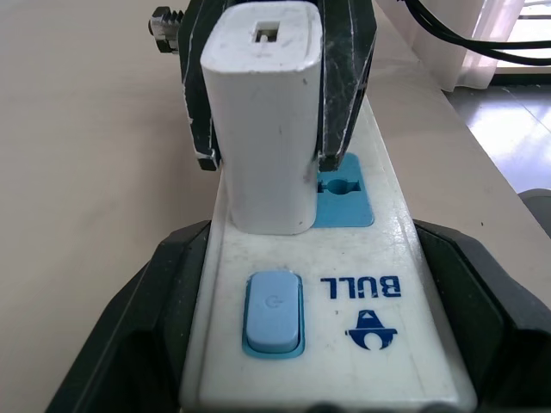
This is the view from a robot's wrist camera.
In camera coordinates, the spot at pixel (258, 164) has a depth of 6.9 cm.
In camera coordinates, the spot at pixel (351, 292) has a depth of 7.9 cm.
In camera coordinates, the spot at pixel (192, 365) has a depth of 6.8 cm.
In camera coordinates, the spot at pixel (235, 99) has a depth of 6.1 cm.
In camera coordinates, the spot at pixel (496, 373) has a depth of 6.0 cm.
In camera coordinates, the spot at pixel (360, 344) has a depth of 7.1 cm.
